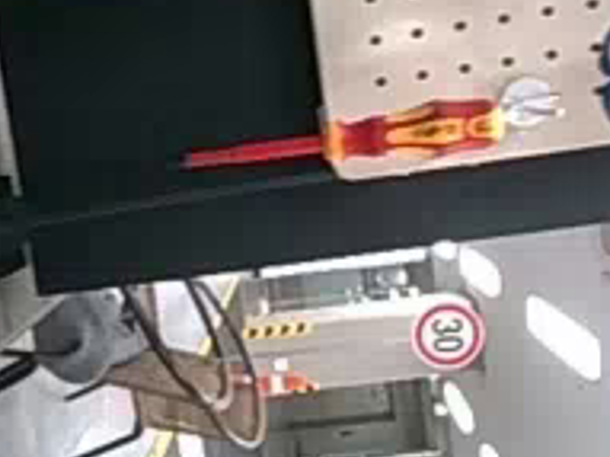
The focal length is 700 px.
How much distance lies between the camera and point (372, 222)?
564 millimetres

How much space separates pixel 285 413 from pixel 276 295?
1.112 meters

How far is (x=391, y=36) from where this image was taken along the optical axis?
504 millimetres

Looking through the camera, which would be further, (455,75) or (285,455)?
(285,455)

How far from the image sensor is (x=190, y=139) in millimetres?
560

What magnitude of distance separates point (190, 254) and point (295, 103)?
150 mm

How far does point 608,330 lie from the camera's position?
4068 millimetres

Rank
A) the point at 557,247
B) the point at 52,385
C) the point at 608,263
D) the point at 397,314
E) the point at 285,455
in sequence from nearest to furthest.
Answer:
the point at 52,385
the point at 608,263
the point at 557,247
the point at 397,314
the point at 285,455

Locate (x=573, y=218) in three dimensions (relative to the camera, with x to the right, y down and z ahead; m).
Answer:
(0.202, -0.007, 0.561)

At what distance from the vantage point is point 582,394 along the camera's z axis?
4311 millimetres

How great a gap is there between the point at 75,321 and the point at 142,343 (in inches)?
10.19

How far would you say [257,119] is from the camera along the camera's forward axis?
55.7 cm

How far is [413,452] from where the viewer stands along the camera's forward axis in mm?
5813

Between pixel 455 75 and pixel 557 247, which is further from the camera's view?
pixel 557 247

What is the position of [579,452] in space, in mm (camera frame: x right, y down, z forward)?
(1623, 1343, 4372)

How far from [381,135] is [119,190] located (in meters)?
0.251

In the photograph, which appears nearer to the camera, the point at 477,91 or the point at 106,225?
the point at 477,91

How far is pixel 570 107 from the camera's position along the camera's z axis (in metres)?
0.506

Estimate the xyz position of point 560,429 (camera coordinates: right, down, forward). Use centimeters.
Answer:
(159.0, 127.4, 459.7)

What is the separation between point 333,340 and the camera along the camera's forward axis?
5.297 meters

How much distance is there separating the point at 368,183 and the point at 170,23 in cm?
20.3

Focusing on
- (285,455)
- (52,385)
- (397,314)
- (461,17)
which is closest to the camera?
(461,17)

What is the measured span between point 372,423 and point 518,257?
6.052 ft
